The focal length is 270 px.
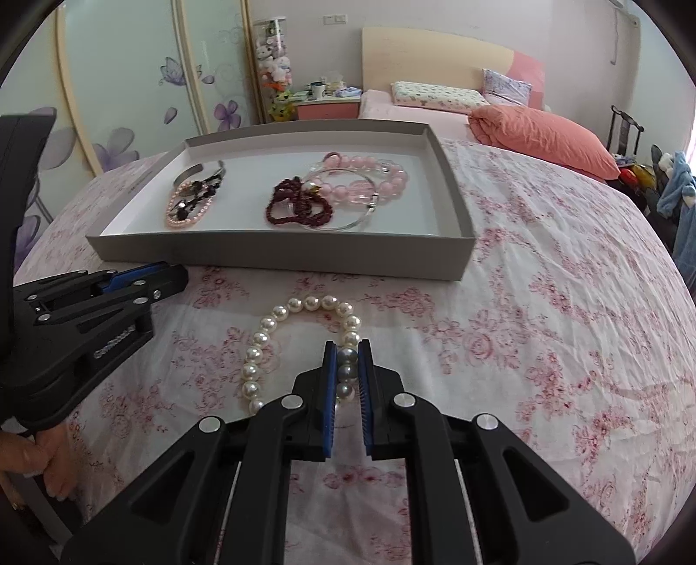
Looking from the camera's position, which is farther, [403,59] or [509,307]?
[403,59]

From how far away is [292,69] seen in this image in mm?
1610

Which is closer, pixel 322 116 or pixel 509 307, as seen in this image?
pixel 509 307

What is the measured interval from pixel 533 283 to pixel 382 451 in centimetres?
15.3

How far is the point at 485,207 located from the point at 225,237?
20.5cm

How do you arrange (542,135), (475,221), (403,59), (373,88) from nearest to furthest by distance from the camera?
(475,221), (542,135), (403,59), (373,88)

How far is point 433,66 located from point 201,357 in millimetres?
2220

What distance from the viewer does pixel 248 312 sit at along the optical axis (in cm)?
14.7

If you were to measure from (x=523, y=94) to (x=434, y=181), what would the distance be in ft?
7.07

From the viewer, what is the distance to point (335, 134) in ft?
0.91

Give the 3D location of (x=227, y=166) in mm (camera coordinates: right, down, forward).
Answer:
(-141, -137, 273)

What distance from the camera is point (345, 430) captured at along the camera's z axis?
0.347 feet

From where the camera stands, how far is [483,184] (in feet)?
0.76

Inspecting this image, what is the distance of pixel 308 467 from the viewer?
9.5 cm

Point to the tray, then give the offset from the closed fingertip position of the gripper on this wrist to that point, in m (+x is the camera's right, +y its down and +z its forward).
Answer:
(278, 254), offset (-0.041, -0.053, 0.023)

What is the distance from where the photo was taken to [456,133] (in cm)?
110.6

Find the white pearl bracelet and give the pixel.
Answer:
(269, 324)

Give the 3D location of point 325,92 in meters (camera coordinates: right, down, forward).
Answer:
(-0.161, -1.396, 1.612)

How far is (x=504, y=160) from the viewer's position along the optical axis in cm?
27.6
